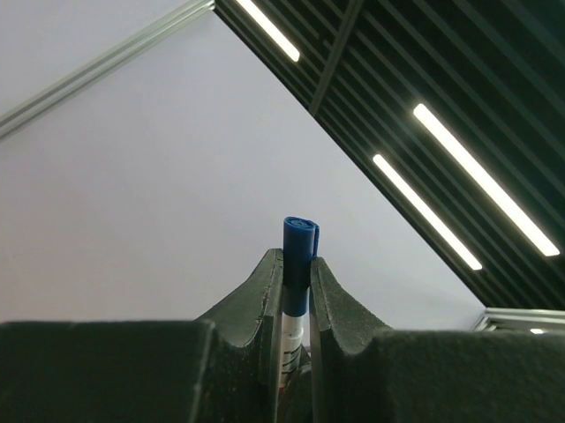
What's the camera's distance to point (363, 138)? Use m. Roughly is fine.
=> 2.6 m
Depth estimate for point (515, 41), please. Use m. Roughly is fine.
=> 1.5 m
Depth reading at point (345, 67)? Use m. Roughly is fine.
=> 2.3 m
